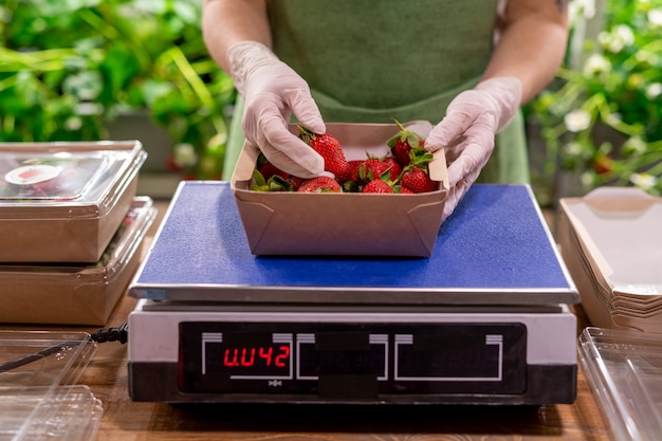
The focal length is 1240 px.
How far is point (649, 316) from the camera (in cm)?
99.2
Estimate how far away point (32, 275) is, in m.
1.042
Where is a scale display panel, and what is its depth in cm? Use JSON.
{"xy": [353, 360], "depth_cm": 91.0}
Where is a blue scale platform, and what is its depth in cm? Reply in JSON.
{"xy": [453, 273], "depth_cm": 93.4}
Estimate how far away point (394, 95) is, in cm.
136.3
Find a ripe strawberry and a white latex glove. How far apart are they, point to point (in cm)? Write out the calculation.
Ripe strawberry: at (328, 152), depth ≈ 102.4 cm
White latex glove: at (473, 131), depth ≈ 113.7 cm
Offset across the image ≈ 13.5 cm
Depth offset = 113.7 - 102.4 = 11.3 cm
Total distance = √(offset across the image² + depth offset²) = √(13.5² + 11.3²) = 17.6 cm
